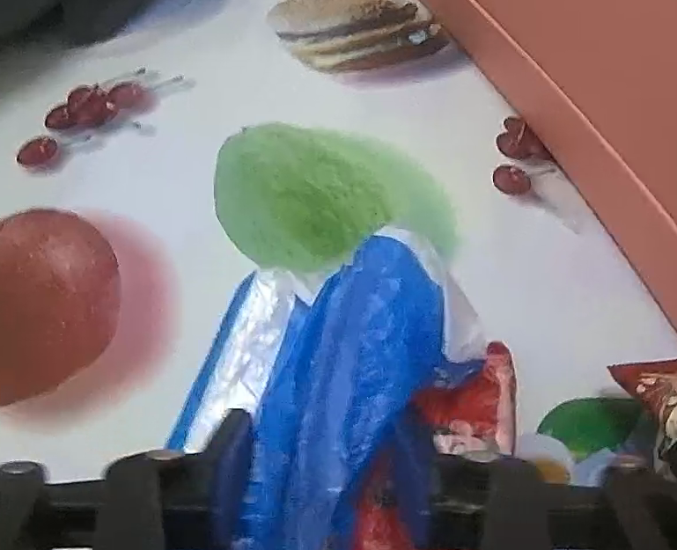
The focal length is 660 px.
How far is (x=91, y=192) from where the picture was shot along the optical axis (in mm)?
260

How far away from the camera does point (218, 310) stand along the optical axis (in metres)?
0.228

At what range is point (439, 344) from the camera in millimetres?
169

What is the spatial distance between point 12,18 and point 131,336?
179 millimetres

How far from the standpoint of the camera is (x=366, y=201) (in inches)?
10.54

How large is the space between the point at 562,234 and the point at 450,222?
0.161 ft

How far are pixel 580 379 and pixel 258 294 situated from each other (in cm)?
12.1

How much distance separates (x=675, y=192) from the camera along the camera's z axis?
22.5 centimetres

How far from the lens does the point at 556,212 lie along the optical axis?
273 millimetres

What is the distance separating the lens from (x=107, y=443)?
191 millimetres

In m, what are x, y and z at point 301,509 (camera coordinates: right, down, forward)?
(-0.008, 0.051, 0.136)

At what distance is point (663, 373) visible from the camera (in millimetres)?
192

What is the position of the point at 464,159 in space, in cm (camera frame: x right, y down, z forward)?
(5.6, -5.2, 29.0)

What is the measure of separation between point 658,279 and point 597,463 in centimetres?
8.5

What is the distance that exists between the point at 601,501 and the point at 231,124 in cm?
24.1

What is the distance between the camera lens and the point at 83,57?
312mm

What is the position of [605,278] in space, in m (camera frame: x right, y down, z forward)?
(0.108, 0.001, 0.253)

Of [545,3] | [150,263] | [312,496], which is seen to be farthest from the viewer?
[545,3]

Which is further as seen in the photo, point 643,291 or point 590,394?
point 643,291

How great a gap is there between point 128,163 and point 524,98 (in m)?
0.187

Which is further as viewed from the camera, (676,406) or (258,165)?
(258,165)

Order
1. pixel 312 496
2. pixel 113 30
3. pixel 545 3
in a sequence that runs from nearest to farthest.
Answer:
pixel 312 496 < pixel 545 3 < pixel 113 30

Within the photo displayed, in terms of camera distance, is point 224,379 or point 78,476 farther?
point 78,476
